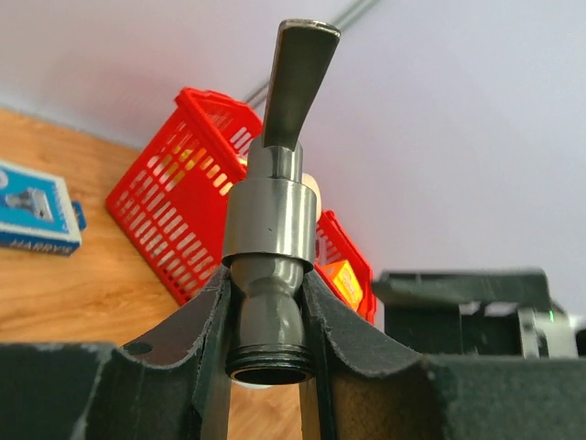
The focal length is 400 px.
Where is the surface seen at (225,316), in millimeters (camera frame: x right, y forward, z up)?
(-17, 100, -25)

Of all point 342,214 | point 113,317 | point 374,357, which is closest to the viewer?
point 374,357

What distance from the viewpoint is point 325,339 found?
0.08 m

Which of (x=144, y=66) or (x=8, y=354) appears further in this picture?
(x=144, y=66)

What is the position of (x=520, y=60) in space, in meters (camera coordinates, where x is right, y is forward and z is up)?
(0.436, 0.782, 0.305)

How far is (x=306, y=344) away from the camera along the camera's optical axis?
0.10 meters

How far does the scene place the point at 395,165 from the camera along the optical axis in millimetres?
854

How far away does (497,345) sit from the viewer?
0.27 meters

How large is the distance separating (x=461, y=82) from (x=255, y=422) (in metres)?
0.75

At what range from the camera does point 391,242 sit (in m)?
0.85

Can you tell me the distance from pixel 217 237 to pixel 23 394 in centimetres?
56.2

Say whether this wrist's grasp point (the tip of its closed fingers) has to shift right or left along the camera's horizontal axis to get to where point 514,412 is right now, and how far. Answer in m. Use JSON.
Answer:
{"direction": "right", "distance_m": 0.028}

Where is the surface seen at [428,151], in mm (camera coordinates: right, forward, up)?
(277, 832, 141)

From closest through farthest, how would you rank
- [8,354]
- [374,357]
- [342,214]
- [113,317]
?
[8,354] < [374,357] < [113,317] < [342,214]

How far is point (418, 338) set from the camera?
0.865 ft

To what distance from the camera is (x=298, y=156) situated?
0.13m

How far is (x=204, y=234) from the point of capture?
23.20 inches

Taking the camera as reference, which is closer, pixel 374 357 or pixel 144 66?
pixel 374 357

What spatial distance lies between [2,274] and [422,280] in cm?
43.7

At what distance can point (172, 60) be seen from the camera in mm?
727

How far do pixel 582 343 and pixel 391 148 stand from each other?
643 mm

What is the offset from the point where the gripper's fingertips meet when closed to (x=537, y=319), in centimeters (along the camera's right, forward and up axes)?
(17.0, 11.8, -4.7)

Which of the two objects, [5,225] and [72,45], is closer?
[5,225]

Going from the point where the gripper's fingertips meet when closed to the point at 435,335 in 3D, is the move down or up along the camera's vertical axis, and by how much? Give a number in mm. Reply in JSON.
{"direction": "down", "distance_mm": 56}

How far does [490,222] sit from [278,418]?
21.25 inches

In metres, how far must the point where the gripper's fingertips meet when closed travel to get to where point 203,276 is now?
0.48

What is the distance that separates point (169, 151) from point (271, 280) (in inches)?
19.90
